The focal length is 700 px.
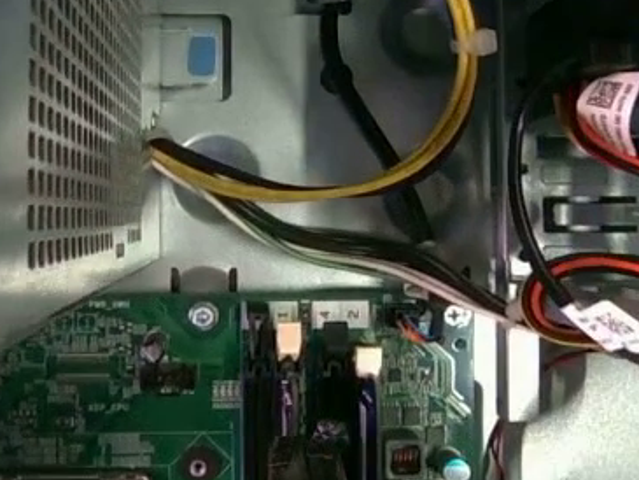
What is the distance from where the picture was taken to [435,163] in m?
0.159

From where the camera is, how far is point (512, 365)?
0.216 metres

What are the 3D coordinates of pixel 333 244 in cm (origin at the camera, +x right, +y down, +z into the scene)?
(0.4, 0.1, 20.0)

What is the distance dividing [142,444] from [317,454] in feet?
0.244

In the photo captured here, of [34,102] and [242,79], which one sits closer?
[34,102]

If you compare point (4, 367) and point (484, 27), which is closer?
point (4, 367)

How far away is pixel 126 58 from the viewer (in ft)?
0.468

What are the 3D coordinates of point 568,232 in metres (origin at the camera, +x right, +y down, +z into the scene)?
(0.075, -0.003, 0.216)

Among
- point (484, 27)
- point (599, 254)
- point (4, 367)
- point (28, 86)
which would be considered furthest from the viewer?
point (484, 27)

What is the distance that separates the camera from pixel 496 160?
0.713 ft

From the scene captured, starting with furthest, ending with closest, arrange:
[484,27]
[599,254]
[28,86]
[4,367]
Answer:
[484,27] → [4,367] → [599,254] → [28,86]

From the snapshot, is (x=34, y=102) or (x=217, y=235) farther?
(x=217, y=235)

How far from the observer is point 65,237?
93mm

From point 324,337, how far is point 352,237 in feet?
0.101

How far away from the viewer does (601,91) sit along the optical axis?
0.501ft

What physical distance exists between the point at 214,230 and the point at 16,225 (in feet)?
0.450

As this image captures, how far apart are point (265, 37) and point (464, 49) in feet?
0.281

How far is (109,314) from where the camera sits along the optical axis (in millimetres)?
196

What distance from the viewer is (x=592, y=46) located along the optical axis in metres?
0.146

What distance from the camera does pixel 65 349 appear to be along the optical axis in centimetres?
19.5

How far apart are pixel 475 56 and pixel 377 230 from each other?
82mm

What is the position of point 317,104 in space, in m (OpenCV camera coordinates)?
(-0.001, -0.042, 0.211)

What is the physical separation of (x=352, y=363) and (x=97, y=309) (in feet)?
0.241
